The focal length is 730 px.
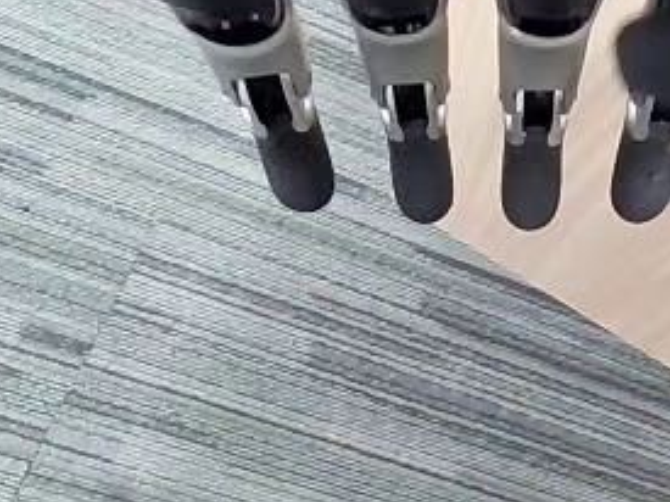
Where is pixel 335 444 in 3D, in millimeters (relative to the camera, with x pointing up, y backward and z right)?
(-154, -588, -1)

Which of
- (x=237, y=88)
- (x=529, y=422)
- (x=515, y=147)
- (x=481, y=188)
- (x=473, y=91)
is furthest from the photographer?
(x=529, y=422)

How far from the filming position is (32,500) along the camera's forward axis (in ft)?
1.85

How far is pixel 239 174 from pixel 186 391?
192mm

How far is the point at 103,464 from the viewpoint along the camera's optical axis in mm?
576

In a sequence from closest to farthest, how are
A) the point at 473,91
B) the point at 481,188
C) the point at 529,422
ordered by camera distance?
the point at 473,91
the point at 481,188
the point at 529,422

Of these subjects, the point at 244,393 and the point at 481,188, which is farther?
the point at 244,393

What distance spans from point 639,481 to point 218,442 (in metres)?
0.35

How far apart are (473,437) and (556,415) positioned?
0.08 meters

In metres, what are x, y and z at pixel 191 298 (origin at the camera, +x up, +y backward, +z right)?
(-0.040, -0.631, -0.110)

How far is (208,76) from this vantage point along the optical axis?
71.4cm

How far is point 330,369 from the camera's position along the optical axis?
0.61 metres

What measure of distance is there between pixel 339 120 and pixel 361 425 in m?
0.28

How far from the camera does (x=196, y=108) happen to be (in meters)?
0.70

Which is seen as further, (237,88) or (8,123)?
(8,123)

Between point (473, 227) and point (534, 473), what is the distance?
0.21 meters

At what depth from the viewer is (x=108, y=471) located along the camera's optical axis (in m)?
0.57

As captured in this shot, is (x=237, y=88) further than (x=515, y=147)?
No

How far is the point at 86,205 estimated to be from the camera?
657mm

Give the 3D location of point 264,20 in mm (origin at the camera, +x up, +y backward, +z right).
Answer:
(36, -127, -10)

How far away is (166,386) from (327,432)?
12.6 cm

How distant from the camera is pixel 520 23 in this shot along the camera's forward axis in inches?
5.26

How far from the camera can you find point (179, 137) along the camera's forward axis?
2.256 ft
